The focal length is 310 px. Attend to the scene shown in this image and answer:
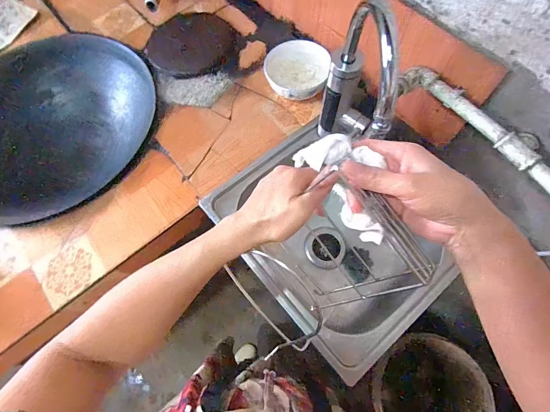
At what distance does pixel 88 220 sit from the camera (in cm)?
66.4

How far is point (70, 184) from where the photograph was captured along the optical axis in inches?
33.20

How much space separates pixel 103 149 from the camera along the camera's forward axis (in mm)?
889

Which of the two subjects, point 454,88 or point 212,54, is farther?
point 212,54

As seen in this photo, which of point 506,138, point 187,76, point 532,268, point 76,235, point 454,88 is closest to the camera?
point 532,268

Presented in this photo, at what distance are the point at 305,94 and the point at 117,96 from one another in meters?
0.553

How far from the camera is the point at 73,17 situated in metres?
0.921

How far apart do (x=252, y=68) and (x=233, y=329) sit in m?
1.003

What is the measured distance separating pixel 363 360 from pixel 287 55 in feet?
2.187

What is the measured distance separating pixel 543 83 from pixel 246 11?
2.360ft

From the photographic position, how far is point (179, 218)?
664 millimetres

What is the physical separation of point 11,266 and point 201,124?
50.4 centimetres

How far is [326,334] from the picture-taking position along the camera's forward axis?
0.540 meters

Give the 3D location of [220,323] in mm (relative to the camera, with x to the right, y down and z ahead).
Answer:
(-228, 493, 1284)

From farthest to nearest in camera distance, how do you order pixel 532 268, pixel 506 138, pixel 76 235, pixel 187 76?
pixel 187 76, pixel 76 235, pixel 506 138, pixel 532 268

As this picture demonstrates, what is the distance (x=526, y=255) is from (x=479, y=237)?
0.119ft

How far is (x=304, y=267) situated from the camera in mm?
762

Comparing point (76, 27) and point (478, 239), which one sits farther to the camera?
point (76, 27)

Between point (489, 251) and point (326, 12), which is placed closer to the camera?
point (489, 251)

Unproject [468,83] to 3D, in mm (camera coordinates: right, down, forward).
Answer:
(341, -216, 538)

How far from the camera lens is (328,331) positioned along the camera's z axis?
54.2 centimetres

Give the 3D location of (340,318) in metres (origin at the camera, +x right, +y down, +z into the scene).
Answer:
(0.150, 0.256, 0.697)

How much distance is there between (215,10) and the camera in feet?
2.800
